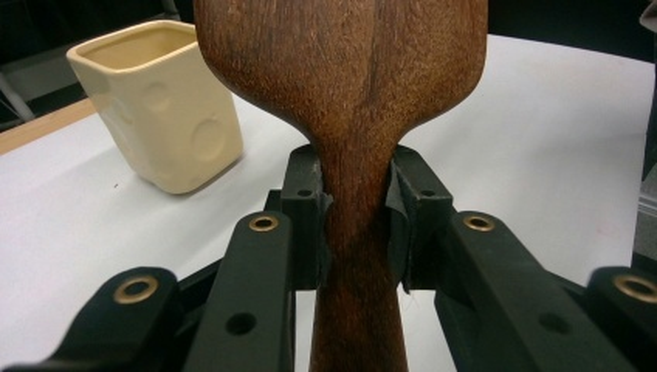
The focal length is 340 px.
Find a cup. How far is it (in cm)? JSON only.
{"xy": [160, 98], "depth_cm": 21.8}
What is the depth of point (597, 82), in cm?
37.9
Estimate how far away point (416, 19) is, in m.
0.093
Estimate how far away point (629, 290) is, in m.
0.060
